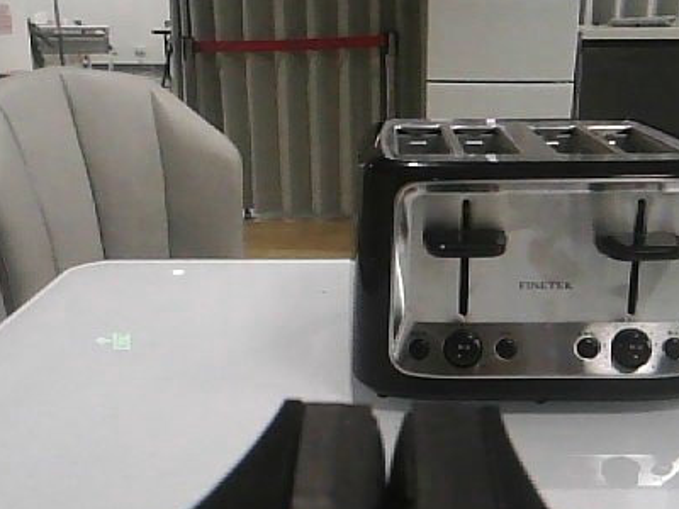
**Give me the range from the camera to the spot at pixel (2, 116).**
Its depth is about 1418 millimetres.

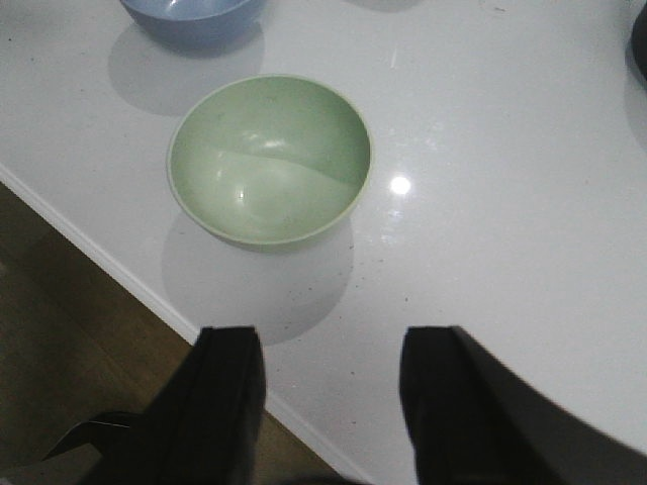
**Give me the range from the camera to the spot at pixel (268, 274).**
Its depth is about 349 millimetres.

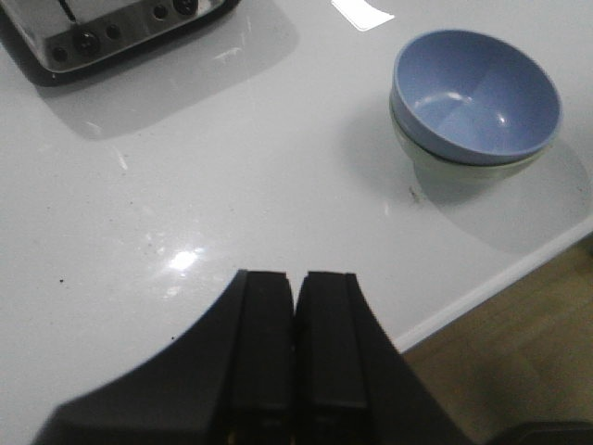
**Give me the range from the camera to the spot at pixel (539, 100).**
Its depth is about 377 millimetres.

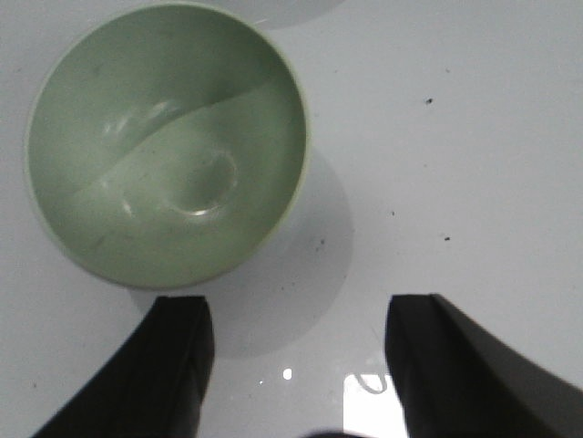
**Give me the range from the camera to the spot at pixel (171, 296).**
Its depth is about 261 millimetres.

